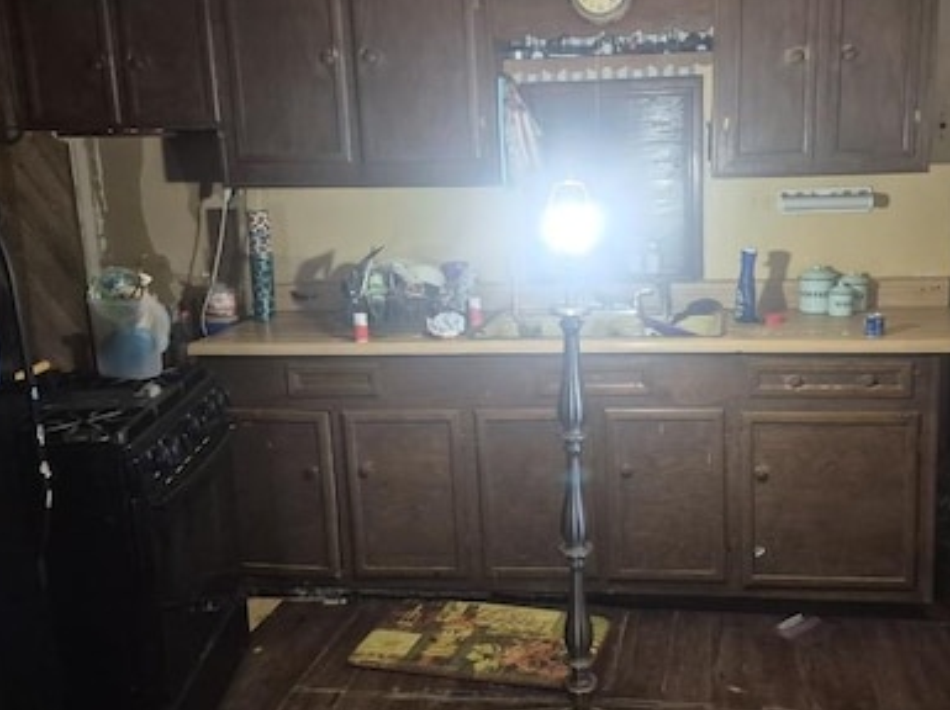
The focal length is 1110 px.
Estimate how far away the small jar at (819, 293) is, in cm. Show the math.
Edge pixels: (818, 265), (818, 315)
Actual size ≈ 16.1 cm
Size in the image = 315 − 265 = 50 px
Distance from the camera = focal length × actual size / size in the image = 1110 × 16.1 / 50 = 357.4 cm
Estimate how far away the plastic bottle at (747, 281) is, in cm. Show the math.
Edge pixels: (746, 248), (746, 323)
Actual size ≈ 24.3 cm
Size in the image = 323 − 248 = 75 px
Distance from the camera = focal length × actual size / size in the image = 1110 × 24.3 / 75 = 359.6 cm
